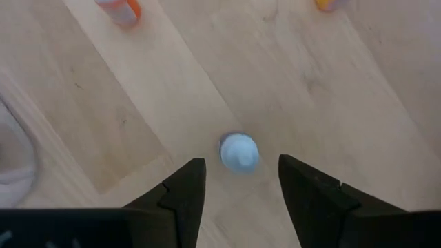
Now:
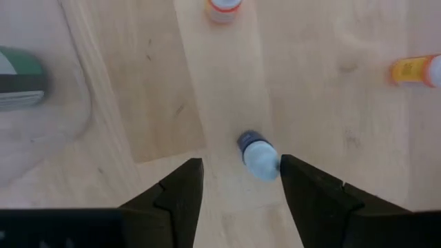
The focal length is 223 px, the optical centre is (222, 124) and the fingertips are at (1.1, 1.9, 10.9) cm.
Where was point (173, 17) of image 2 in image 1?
[83, 34]
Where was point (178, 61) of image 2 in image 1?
[105, 77]
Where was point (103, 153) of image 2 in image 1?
[65, 195]
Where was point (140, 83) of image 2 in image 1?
[78, 113]
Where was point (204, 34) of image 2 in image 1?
[121, 42]
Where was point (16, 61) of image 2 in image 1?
out of view
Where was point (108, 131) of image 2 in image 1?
[62, 170]
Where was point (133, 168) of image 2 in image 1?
[99, 199]
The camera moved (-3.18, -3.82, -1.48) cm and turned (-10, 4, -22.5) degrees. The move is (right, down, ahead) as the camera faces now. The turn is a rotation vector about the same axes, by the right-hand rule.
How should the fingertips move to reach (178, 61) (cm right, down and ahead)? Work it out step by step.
In image 1: (105, 77)
Lens distortion: small
Corrected for the turn = (105, 77) rotated by (10, -4, 22.5) degrees = (114, -18)
Parallax in y = -18 - 61 = -79 px
Pixels from centre = -18 - 124 = -142 px
Depth = (focal length * move down - pixels from centre * move ahead) / parallax = (223 * (-3.82) - (-142) * (-1.48)) / (-79) = (-851.86 - 210.16) / (-79) = -1062.02 / (-79) = 13.4 cm
Right of the camera = (x - centre x) * depth / focal length = (178 - 222) * 13.4 / 223 = -2.6 cm
Down from the camera = (y - centre y) * depth / focal length = (61 - 124) * 13.4 / 223 = -3.8 cm
From the fingertips = (right, down, depth) - fingertips = (-2.6, -3.8, 13.4) - (1.1, 1.9, 10.9) = (-3.7, -5.7, 2.5) cm
Between the fingers? no
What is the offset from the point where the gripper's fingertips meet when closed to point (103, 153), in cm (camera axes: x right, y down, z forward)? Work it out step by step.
In image 1: (65, 195)
Lens distortion: small
Corrected for the turn = (65, 195) rotated by (10, -4, 22.5) degrees = (35, 88)
Parallax in x = 35 - 103 = -68 px
Pixels from centre = 35 - 222 = -187 px
Depth = (focal length * move right - pixels from centre * move ahead) / parallax = (223 * (-3.18) - (-187) * (-1.48)) / (-68) = (-709.14 - 276.76) / (-68) = -985.9 / (-68) = 14.5 cm
Right of the camera = (x - centre x) * depth / focal length = (103 - 222) * 14.5 / 223 = -7.7 cm
Down from the camera = (y - centre y) * depth / focal length = (153 - 124) * 14.5 / 223 = 1.9 cm
From the fingertips = (right, down, depth) - fingertips = (-7.7, 1.9, 14.5) - (1.1, 1.9, 10.9) = (-8.8, 0.0, 3.6) cm
Between the fingers? no
